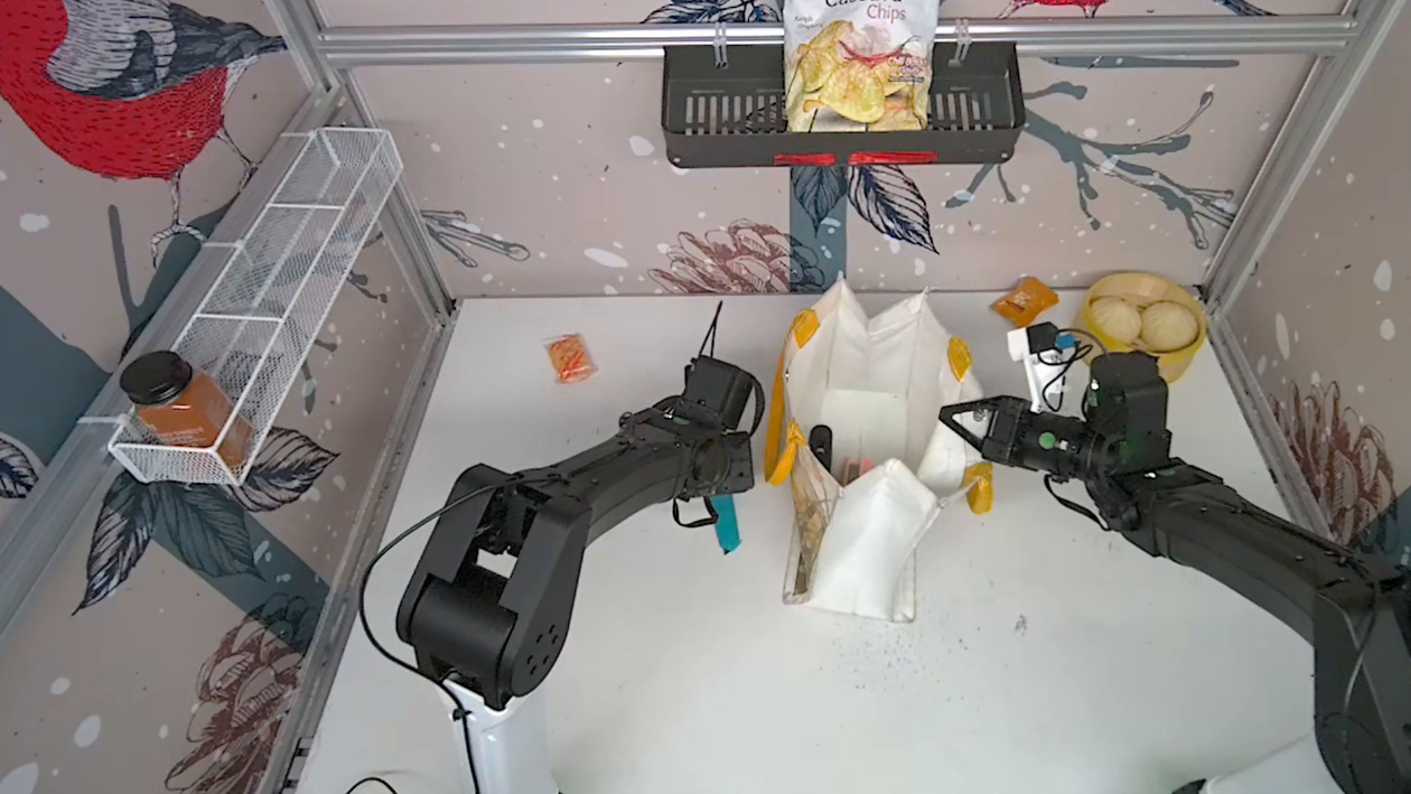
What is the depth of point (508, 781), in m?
0.584
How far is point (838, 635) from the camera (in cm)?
89.7
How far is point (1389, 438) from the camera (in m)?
0.940
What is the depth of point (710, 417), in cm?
78.3
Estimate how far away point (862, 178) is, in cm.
114.7
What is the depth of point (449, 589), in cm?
51.6
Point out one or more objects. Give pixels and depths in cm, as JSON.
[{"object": "clear acrylic shelf", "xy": [316, 196], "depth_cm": 91.0}, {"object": "orange snack packet", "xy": [570, 360], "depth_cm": 113.7}, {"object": "yellow bowl with buns", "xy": [1147, 315], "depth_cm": 112.5}, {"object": "orange wrapped candy", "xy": [1029, 298], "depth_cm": 121.4}]
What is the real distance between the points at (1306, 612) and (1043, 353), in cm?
34.4
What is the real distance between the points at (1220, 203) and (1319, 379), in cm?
29.4
